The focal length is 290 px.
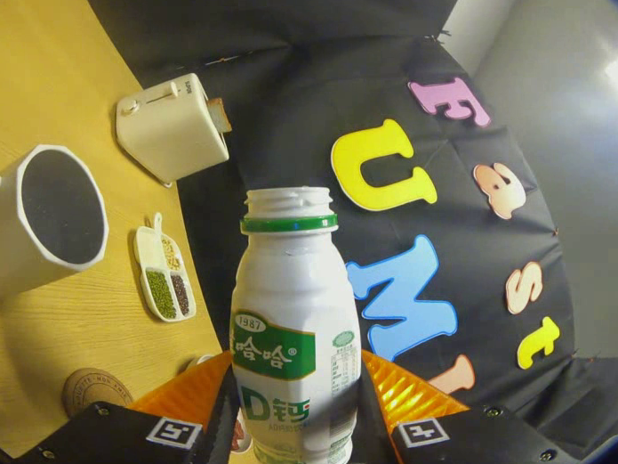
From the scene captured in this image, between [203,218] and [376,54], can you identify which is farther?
[376,54]

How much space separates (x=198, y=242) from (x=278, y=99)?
0.724 metres

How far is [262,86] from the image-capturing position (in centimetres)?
109.2

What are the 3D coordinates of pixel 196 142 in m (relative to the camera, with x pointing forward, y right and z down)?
(0.650, -0.276, -0.253)

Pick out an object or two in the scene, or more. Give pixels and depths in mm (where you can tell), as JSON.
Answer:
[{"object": "small white divided dish", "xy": [164, 271], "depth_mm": 536}, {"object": "white plastic bottle", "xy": [296, 324], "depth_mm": 96}, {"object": "cream toaster", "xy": [173, 127], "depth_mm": 568}, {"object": "white cup", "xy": [24, 232]}, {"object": "wooden table", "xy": [19, 68]}, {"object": "round brown coaster", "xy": [95, 392]}]

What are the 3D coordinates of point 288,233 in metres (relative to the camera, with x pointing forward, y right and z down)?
(0.101, -0.007, 0.001)

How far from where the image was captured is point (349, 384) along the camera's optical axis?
106 millimetres

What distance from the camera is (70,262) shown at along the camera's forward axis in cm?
16.0

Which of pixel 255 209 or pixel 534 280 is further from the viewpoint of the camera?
pixel 534 280

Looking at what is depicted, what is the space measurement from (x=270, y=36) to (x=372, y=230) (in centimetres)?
113.4

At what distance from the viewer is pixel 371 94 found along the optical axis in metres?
1.119

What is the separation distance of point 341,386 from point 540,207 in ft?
4.445

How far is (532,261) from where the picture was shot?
3.008 ft

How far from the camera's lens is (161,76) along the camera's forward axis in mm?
1049

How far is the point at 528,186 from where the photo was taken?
1015 millimetres

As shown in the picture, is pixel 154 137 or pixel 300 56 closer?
pixel 154 137

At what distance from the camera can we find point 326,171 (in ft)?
3.186

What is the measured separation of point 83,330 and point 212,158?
607 millimetres
